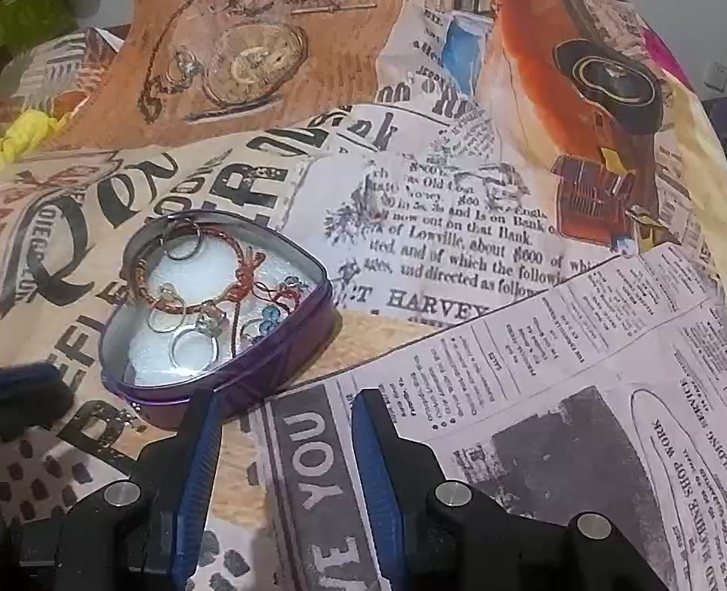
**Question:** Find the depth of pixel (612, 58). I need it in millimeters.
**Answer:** About 479 mm

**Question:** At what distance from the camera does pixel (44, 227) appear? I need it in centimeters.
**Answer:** About 27.0 cm

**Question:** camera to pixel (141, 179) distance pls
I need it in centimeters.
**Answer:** About 31.3 cm

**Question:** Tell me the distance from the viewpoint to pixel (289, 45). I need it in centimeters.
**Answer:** About 48.4 cm

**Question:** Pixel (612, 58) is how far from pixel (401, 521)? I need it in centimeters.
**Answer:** About 60.3 cm

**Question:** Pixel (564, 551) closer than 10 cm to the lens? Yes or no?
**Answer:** Yes

